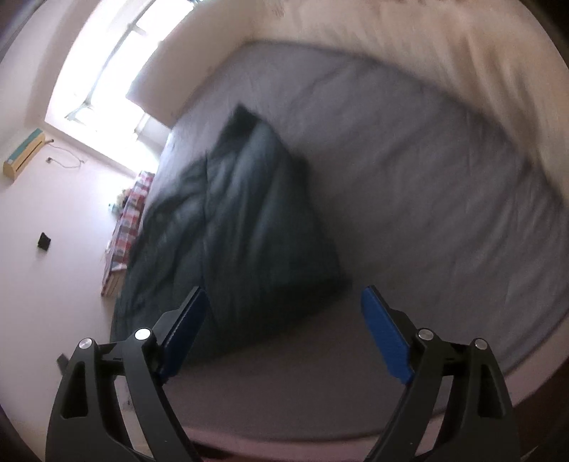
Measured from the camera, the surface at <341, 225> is twenty centimetres away.
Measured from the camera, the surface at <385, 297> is fifteen centimetres away.
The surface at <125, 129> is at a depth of two hundred forty-eight centimetres.
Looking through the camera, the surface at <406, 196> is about sixteen centimetres away.
